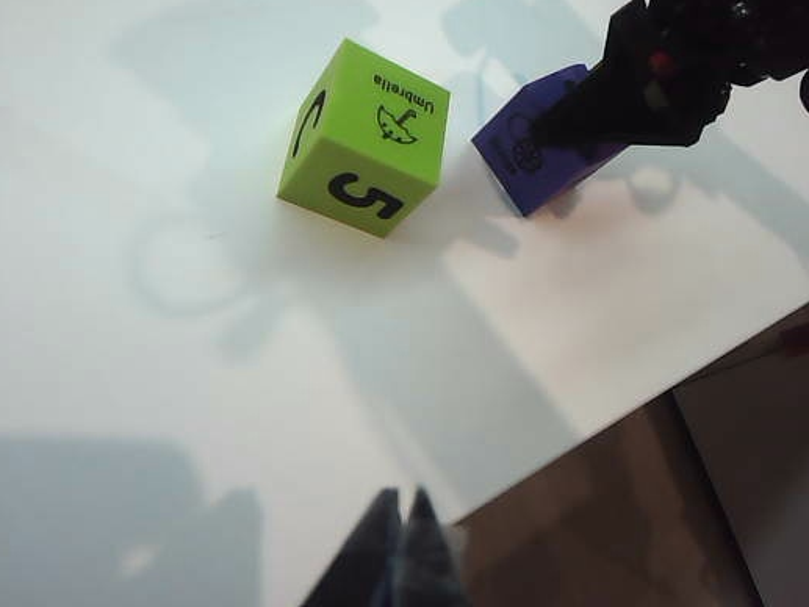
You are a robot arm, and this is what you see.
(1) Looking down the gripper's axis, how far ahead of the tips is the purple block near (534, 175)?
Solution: 0.26 meters
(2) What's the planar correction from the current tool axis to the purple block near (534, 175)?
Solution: Right by 0.04 meters, down by 0.07 meters
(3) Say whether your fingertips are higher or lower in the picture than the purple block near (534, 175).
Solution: Lower
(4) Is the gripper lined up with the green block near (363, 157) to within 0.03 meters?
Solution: No
